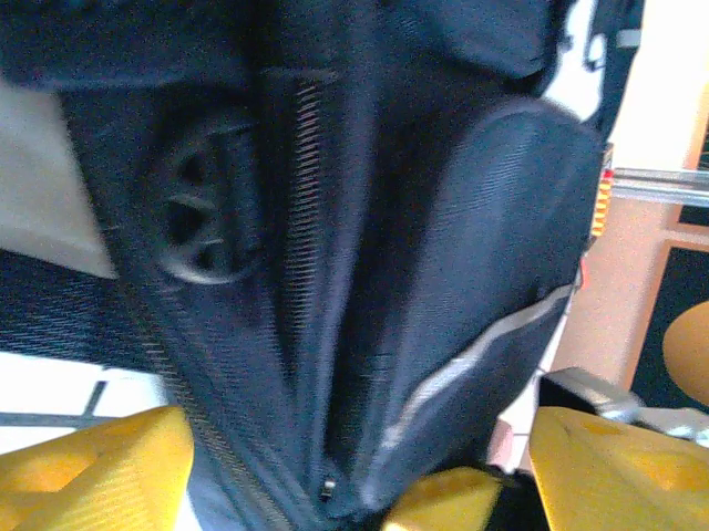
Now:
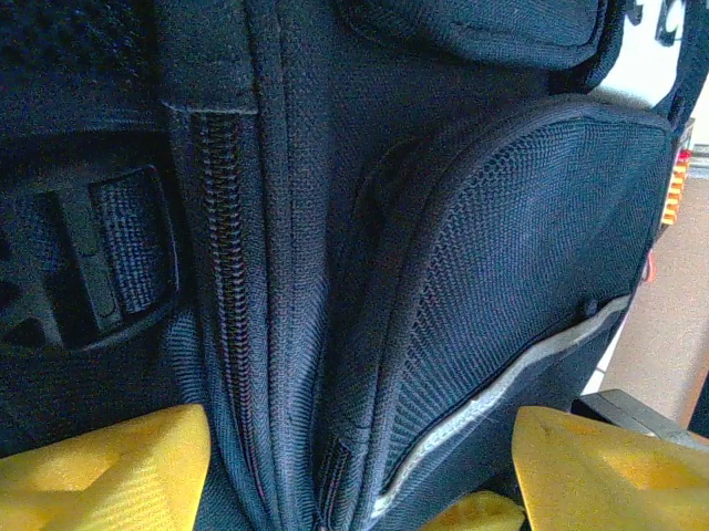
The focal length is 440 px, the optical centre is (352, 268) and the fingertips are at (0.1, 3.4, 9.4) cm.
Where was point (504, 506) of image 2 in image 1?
[480, 478]
